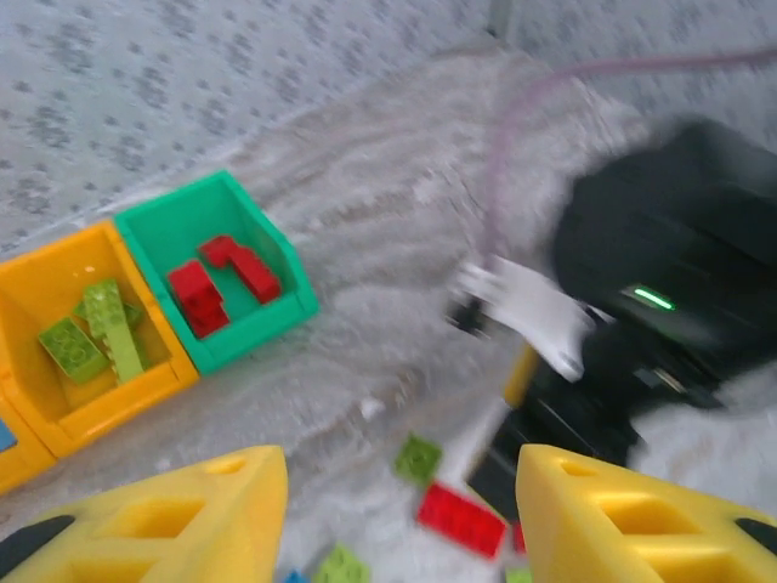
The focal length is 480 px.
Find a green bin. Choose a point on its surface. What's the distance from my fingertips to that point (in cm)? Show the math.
Where the fingertips would meet: at (401, 471), depth ≈ 9.3 cm
Green bin: at (255, 330), depth ≈ 42.8 cm
Ahead = object depth − fingertip depth = 42.8 − 9.3 = 33.5 cm
Right of the fingertips ≈ -12.6 cm
Down from the fingertips ≈ 0.0 cm
Straight-line distance = √(ahead² + right² + down²) = √(33.5² + (-12.6)² + 0.0²) = 35.8 cm
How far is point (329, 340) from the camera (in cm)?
46.7
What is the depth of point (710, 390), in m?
0.21
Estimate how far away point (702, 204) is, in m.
0.14
